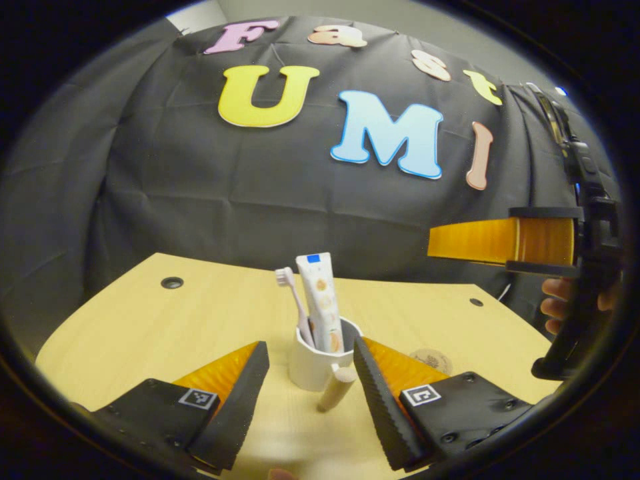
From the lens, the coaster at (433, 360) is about 29.8 cm away.
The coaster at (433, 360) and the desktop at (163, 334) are 48.7 cm apart.
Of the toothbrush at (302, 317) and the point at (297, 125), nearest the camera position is the toothbrush at (302, 317).
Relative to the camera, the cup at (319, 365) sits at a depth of 21.3 cm.
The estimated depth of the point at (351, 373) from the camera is 16.7 cm.
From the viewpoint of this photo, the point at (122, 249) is 60.1 cm away.
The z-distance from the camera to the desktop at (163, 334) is 25.4 cm.
